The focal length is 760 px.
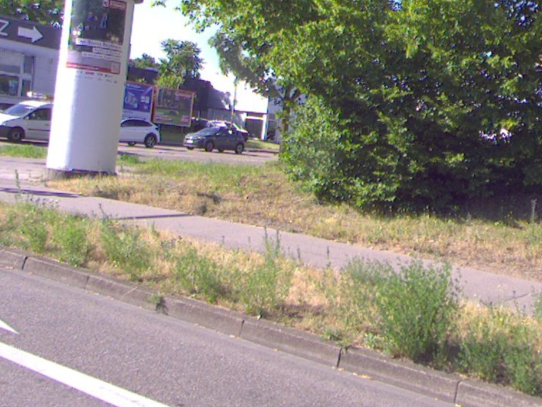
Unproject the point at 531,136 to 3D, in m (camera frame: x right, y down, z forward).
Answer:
(4.19, -1.04, 11.79)

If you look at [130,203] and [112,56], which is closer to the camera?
[130,203]

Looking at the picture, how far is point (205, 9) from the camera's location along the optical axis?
78.6 ft

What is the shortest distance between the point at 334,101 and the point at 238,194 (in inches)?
109

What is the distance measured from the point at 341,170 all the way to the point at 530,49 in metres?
3.84

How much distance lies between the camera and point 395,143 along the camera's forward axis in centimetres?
1122

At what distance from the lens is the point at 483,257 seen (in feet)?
32.3

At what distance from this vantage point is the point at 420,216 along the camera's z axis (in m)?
11.8

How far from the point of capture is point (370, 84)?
11876mm

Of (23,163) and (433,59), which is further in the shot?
(23,163)

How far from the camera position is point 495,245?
10.2 m

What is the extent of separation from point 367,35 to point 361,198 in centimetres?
250

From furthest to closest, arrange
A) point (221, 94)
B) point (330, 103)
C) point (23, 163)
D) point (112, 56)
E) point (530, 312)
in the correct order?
point (221, 94), point (23, 163), point (112, 56), point (330, 103), point (530, 312)

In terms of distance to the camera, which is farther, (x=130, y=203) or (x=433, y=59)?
(x=130, y=203)

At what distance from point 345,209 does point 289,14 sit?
3.37 meters

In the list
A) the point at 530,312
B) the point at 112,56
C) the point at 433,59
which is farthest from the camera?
the point at 112,56

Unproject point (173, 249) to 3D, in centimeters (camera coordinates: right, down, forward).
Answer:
(-101, 46, 853)

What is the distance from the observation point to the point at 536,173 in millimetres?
11194

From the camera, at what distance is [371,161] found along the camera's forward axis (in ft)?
41.4

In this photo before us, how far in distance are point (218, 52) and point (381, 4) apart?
19.3 metres

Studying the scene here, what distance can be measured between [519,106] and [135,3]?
30.6 feet

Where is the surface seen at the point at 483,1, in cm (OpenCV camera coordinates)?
(304, -278, 1052)

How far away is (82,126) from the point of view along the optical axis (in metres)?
16.5
